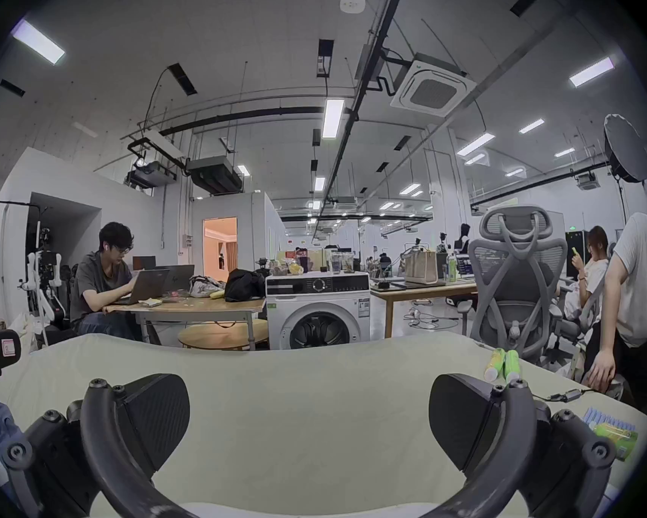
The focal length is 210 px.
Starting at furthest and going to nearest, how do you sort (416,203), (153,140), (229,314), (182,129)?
(416,203) > (182,129) > (153,140) > (229,314)

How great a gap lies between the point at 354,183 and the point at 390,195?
1512 mm

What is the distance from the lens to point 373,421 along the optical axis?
36.3cm

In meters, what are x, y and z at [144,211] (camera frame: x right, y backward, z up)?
(-4.704, -4.293, 1.341)

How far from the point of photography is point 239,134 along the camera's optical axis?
5555 millimetres

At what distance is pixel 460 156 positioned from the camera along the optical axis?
5.686 metres

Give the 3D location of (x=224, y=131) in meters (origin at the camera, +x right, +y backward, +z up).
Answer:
(-2.883, -5.262, 3.873)

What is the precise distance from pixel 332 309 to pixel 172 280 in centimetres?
103.7

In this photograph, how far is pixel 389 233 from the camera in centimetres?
789.1

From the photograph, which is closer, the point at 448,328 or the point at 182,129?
the point at 448,328

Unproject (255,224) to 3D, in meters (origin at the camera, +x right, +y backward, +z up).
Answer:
(-1.966, -5.963, 1.007)

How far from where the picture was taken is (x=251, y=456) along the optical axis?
0.840 feet

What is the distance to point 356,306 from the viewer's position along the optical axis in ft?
3.860

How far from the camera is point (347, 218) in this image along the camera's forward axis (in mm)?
7906

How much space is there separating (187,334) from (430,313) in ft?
11.841

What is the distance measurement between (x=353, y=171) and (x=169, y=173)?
6.583 m

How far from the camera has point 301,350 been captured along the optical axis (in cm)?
81.5

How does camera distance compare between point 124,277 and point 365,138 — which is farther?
point 365,138

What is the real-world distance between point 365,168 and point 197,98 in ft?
21.731

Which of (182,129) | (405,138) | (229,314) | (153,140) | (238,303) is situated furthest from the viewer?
(405,138)

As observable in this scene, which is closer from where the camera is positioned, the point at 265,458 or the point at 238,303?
the point at 265,458

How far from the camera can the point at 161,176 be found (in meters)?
4.273

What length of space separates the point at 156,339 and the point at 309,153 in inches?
297.94
